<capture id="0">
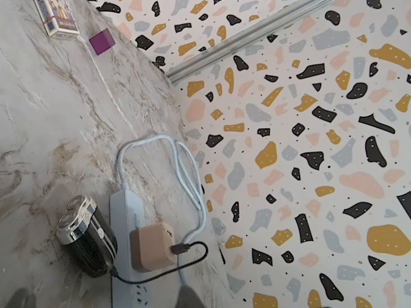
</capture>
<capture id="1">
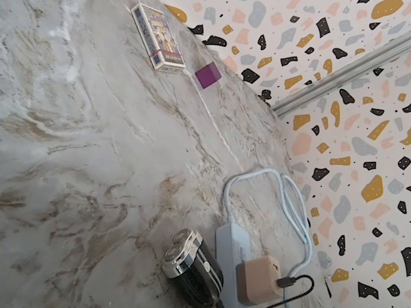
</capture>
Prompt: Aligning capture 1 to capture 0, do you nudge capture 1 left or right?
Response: Left.

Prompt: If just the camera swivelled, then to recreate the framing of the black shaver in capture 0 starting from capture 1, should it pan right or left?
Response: Right.

